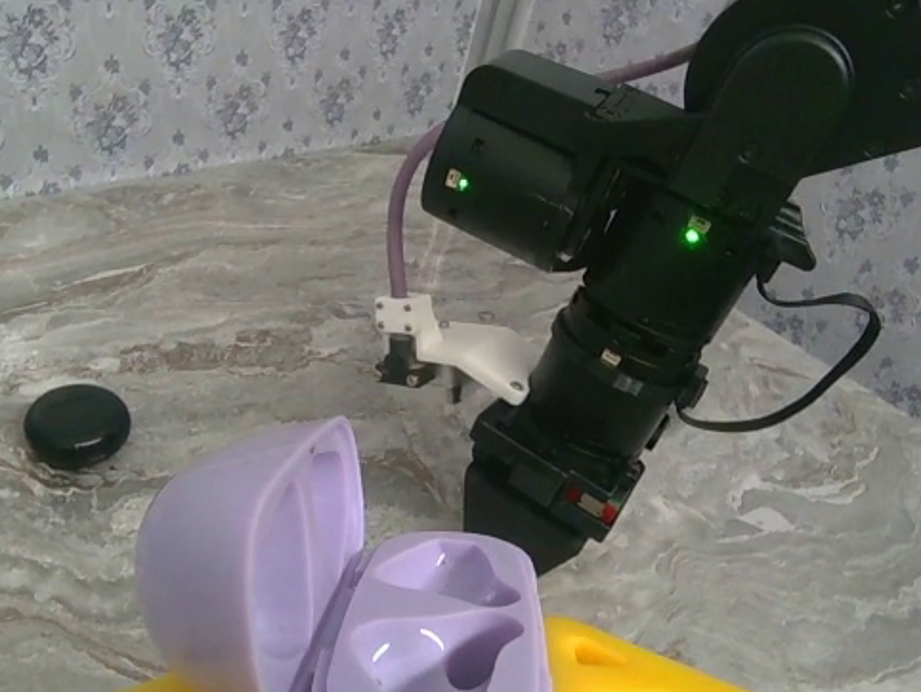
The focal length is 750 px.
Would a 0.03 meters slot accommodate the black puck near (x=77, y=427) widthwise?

no

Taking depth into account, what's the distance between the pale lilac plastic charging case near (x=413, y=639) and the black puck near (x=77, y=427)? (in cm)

around 33.8 centimeters

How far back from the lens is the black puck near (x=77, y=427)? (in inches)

around 14.4 inches

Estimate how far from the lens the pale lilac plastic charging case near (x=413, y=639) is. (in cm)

around 7.2 centimeters

